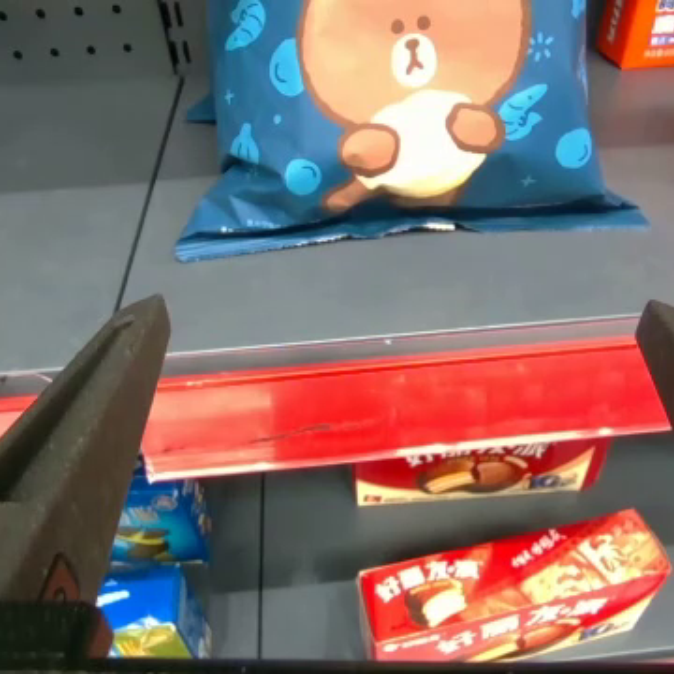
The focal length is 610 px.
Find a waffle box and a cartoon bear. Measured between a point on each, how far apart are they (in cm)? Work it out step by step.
Waffle box: pixel (513, 598), depth: about 48.4 cm
Cartoon bear: pixel (410, 62), depth: about 25.7 cm
Gap in the image plane: about 33.8 cm
Depth gap = 48.4 - 25.7 = 22.7 cm
Straight-line distance = sqrt(gap in the image plane^2 + depth gap^2) = sqrt(33.8^2 + 22.7^2) = 40.7 cm
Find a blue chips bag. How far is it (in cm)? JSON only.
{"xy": [401, 103], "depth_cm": 26.1}
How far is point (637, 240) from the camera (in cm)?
28.1
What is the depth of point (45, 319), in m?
0.25
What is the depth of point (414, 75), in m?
0.26
